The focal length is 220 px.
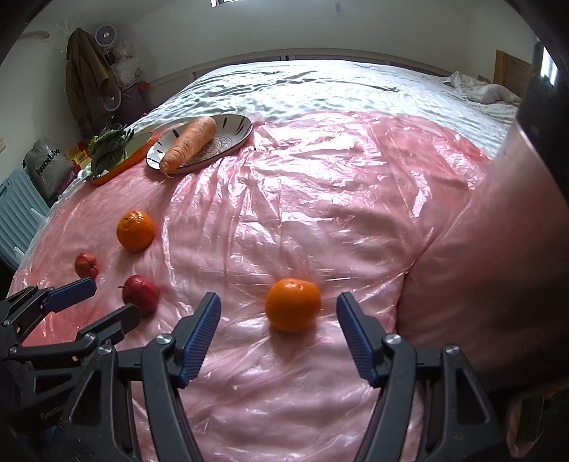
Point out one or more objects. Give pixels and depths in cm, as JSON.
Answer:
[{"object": "small round orange tangerine", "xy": [292, 304], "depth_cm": 13.2}]

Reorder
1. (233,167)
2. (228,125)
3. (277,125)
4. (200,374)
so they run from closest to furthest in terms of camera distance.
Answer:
1. (200,374)
2. (233,167)
3. (277,125)
4. (228,125)

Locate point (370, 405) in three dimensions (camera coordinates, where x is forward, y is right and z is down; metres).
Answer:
(0.101, 0.059, 0.108)

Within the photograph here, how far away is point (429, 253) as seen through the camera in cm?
13.6

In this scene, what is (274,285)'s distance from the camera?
0.476 feet

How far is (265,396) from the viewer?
0.362 feet

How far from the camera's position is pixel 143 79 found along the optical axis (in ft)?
4.45

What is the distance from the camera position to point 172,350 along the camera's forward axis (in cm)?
7.0

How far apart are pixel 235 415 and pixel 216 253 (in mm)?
128

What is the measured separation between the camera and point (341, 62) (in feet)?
2.64

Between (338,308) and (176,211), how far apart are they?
0.626ft

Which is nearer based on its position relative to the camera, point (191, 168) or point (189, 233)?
point (189, 233)

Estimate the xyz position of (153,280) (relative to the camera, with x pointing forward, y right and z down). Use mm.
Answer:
(170, -111, 38)

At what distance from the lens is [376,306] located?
0.15 m

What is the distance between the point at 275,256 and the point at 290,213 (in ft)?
0.15

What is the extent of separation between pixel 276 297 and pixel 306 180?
136 millimetres

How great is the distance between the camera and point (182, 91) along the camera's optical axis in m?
0.75

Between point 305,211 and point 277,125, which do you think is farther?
point 277,125
